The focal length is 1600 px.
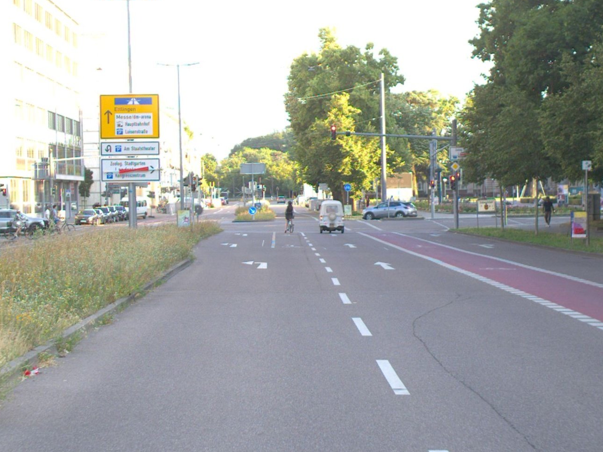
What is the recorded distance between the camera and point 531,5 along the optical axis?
7655 centimetres

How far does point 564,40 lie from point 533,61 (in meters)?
1.91

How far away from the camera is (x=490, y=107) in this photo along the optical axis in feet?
260

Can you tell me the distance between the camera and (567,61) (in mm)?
71431

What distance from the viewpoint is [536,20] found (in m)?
69.8

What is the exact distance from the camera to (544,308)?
81.3ft

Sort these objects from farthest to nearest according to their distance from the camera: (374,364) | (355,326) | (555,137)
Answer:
1. (555,137)
2. (355,326)
3. (374,364)

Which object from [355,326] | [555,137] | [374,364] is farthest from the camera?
[555,137]

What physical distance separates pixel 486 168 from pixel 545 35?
1166cm

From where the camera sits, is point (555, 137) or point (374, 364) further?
point (555, 137)

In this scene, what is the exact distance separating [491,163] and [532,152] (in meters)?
10.7

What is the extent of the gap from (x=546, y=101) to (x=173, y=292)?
4586cm

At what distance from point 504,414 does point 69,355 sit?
5668 mm

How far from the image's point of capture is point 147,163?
53270 mm

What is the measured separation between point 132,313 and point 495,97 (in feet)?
189

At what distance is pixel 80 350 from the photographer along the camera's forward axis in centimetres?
1663

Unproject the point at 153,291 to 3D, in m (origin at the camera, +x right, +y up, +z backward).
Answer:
(-2.37, -1.05, -25.59)

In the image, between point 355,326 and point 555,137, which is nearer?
point 355,326

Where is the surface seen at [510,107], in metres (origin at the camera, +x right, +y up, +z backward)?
(10.32, 5.78, -79.00)

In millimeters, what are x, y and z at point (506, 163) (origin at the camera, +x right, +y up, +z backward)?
(9919, 3015, -77723)

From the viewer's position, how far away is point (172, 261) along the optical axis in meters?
33.0

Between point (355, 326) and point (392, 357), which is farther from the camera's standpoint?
point (355, 326)

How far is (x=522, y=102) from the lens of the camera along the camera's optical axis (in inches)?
2714
